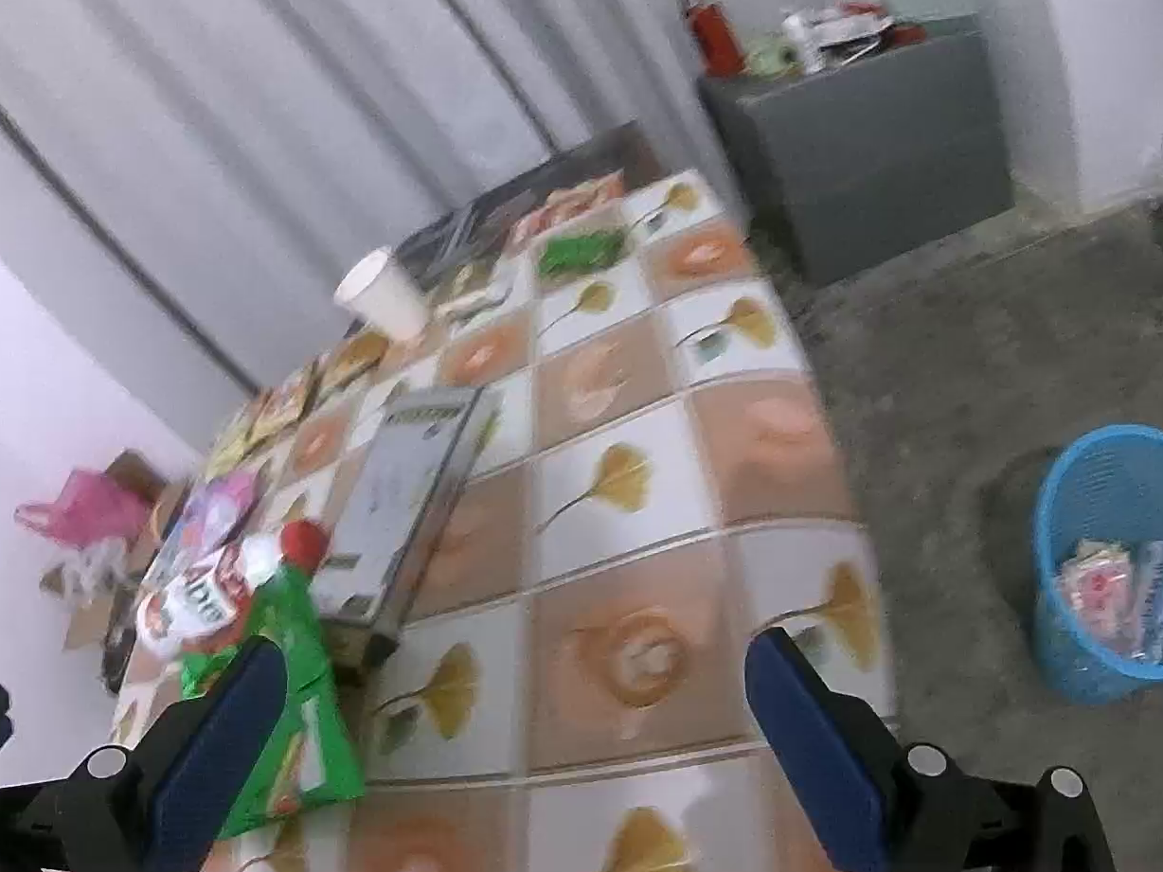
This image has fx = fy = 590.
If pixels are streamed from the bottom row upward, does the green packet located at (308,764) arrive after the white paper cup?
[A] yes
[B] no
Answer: B
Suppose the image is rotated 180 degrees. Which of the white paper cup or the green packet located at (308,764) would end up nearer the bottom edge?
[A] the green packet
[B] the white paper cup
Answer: B
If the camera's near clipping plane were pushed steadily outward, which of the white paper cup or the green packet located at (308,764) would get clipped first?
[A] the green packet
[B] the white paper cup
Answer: A
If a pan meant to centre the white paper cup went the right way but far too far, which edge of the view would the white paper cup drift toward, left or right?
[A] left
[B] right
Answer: B
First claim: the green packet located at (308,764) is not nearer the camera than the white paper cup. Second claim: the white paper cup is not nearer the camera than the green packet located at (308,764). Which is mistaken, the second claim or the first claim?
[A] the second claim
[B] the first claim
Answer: B
